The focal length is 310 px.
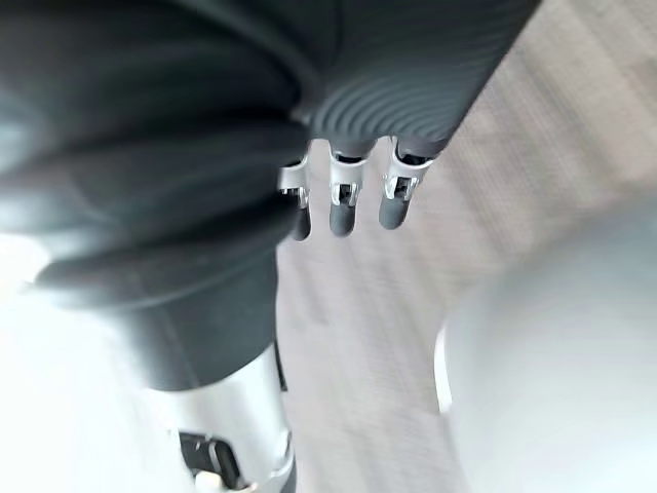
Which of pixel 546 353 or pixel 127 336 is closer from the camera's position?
pixel 127 336

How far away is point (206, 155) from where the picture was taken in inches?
1.93

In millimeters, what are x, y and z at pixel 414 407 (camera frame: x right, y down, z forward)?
(164, 261, 549)

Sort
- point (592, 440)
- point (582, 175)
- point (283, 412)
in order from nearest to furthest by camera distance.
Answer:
point (283, 412)
point (592, 440)
point (582, 175)

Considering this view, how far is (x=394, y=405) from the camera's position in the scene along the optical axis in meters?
0.564

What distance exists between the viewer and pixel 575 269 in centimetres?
19.4

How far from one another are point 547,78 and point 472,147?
138 millimetres

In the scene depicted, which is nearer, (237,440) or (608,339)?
(237,440)

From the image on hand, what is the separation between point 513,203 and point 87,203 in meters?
0.551

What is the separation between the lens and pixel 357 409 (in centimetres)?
59.5

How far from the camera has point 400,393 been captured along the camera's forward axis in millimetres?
559

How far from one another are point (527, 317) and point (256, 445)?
20.0cm

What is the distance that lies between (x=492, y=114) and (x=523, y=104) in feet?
0.141

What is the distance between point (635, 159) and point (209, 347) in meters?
0.590

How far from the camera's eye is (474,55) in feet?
0.212

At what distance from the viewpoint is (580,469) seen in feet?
0.543

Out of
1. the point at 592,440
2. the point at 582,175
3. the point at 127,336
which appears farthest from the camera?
the point at 582,175

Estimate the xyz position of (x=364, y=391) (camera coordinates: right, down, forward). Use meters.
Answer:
(0.083, 0.252, 0.590)

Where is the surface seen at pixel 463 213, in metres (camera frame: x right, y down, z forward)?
(0.235, -0.076, 0.515)

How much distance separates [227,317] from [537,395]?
0.666 feet

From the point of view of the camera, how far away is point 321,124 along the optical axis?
3.03 inches

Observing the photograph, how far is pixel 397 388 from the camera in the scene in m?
0.561

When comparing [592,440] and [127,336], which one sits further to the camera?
[592,440]
